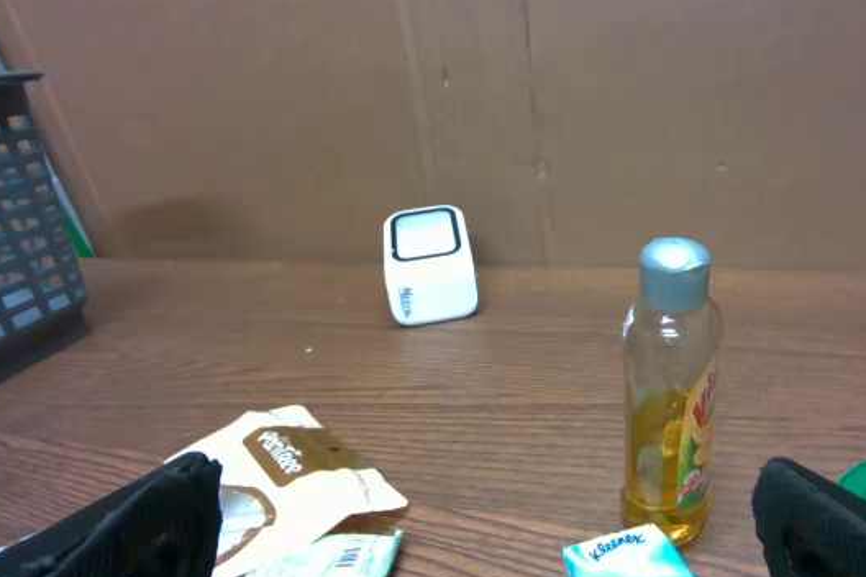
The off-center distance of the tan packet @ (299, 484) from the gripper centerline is 12.2 cm left.
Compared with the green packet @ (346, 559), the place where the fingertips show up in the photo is higher.
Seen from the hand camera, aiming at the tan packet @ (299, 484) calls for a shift down.
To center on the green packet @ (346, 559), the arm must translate left.
